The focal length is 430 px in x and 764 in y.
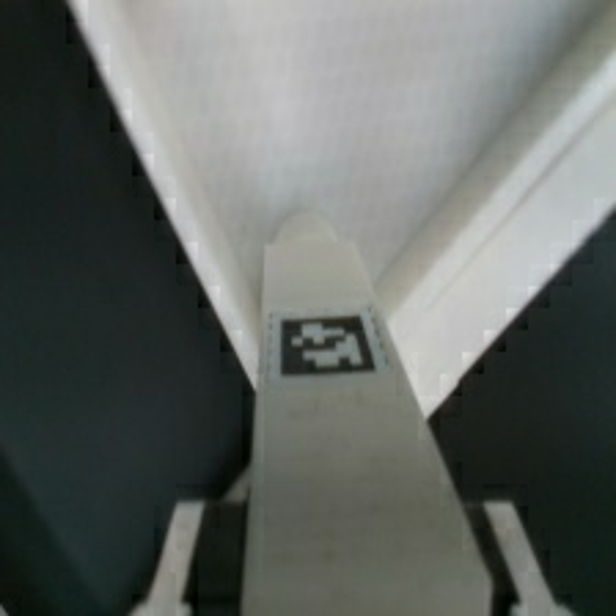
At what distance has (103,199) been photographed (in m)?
0.17

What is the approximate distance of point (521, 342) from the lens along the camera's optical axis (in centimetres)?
19.2

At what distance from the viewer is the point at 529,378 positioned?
0.20m

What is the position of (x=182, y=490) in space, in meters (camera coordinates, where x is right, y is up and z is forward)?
(-0.058, -0.047, 0.195)

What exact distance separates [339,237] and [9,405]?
14.4 cm

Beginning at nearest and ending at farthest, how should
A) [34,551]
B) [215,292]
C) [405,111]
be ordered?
[215,292] < [405,111] < [34,551]

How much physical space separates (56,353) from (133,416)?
33 mm

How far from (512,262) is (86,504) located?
0.608 feet

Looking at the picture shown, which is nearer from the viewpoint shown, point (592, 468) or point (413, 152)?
point (413, 152)

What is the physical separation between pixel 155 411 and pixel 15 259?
63 millimetres

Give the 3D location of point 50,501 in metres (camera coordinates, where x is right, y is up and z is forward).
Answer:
(-0.115, -0.049, 0.192)

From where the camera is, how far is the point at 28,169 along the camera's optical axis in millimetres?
165

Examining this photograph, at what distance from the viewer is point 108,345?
7.09 inches

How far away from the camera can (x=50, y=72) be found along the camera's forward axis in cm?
15.9

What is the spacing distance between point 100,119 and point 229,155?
0.158 ft

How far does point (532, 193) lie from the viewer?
153 millimetres

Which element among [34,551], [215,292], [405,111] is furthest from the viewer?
[34,551]

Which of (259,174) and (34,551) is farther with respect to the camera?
(34,551)

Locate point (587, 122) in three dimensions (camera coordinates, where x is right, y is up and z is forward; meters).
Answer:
(0.095, 0.035, 0.150)

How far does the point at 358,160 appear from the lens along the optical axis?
0.17 metres

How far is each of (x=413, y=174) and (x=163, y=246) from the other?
0.332 feet

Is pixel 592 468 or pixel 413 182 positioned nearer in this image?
pixel 413 182

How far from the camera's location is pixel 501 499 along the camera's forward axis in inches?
8.12
